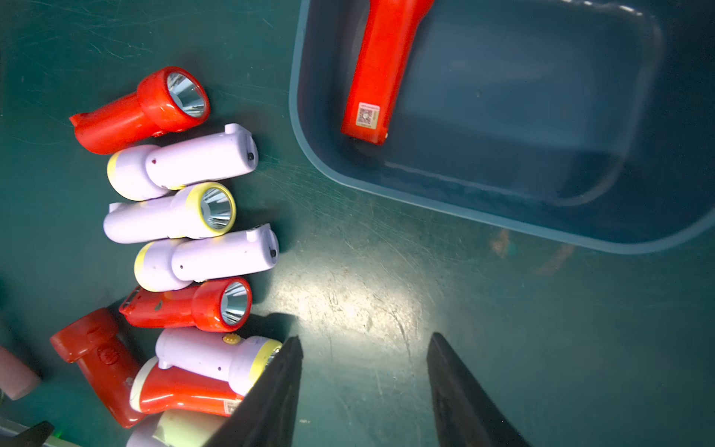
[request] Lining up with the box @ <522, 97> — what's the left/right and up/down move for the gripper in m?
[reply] 0.127 metres to the right, 0.079 metres up.
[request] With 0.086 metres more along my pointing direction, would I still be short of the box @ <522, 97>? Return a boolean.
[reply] True
